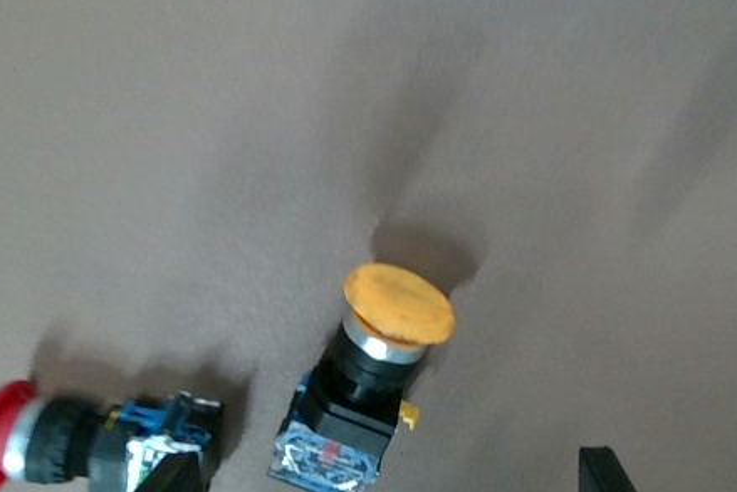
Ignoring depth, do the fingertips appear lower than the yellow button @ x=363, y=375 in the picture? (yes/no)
yes
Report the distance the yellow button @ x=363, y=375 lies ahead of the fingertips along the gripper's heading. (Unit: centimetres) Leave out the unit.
5
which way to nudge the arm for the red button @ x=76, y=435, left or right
left
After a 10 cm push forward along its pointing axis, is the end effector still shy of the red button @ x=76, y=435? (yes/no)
no
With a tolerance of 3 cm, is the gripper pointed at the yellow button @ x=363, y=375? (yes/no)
yes
